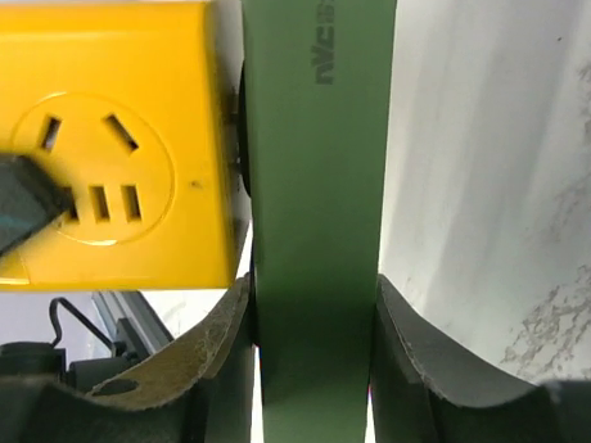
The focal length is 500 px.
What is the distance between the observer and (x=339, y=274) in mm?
115

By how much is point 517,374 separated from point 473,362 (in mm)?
86

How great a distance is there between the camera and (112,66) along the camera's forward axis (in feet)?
0.285

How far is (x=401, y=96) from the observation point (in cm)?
20.3

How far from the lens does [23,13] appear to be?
0.281 ft

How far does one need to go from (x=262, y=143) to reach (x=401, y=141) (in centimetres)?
11.3

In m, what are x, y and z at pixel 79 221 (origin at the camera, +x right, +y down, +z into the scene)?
(-0.043, 0.000, 0.102)

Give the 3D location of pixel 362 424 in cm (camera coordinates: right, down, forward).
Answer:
(1.7, 5.2, 12.9)

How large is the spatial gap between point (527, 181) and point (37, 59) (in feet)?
0.440

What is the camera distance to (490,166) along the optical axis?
0.164 metres

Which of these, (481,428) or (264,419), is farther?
(264,419)

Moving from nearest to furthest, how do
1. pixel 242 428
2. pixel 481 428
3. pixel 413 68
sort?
1. pixel 481 428
2. pixel 242 428
3. pixel 413 68

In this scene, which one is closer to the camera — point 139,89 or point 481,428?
point 481,428

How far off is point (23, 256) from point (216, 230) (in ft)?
0.132

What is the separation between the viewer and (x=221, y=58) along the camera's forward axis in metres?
0.093

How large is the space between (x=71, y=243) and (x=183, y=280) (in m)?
0.023

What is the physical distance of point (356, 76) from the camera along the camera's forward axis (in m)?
0.095

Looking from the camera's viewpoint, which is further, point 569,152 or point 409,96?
point 409,96

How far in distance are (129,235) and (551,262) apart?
0.117m

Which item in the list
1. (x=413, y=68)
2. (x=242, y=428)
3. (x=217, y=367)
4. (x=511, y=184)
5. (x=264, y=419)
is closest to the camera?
(x=217, y=367)

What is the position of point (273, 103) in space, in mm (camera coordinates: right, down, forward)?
(-4, -23, 99)

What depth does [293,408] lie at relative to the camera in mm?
130

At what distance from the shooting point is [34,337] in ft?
2.477
